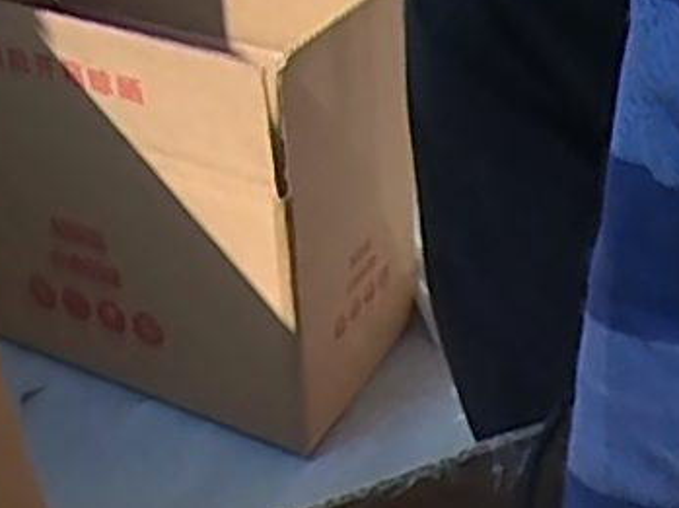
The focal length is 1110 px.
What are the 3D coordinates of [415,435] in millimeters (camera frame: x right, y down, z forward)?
(60, 142, 875)

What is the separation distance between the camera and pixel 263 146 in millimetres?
730

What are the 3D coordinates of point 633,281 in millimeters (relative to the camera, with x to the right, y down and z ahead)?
(83, 8, 314)

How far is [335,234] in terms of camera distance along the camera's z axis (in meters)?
0.800

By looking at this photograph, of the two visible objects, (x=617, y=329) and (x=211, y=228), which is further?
(x=211, y=228)

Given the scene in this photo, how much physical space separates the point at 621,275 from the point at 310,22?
2.678 ft

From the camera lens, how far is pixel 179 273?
851 millimetres

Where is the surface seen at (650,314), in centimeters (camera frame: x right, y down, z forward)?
(8.7, 1.7, 30.8)

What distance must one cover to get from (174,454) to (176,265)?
0.144 meters

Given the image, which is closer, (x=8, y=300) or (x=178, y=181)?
(x=178, y=181)

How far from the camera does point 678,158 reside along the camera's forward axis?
11.74 inches

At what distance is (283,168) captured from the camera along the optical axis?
2.359 ft

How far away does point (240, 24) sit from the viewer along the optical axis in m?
0.959

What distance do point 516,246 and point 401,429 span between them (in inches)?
15.90

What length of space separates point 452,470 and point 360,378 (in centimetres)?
50.0

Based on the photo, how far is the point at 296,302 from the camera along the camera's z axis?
2.545 feet

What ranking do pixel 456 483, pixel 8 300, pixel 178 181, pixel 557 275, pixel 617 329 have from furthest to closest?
pixel 8 300, pixel 178 181, pixel 557 275, pixel 456 483, pixel 617 329

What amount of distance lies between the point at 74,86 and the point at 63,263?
150 millimetres

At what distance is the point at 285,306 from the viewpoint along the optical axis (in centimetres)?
77.5

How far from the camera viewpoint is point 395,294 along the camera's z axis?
912 mm

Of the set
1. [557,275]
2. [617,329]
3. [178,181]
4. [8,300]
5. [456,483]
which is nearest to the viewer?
[617,329]

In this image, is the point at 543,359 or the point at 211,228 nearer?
the point at 543,359

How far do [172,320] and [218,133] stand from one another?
187 millimetres
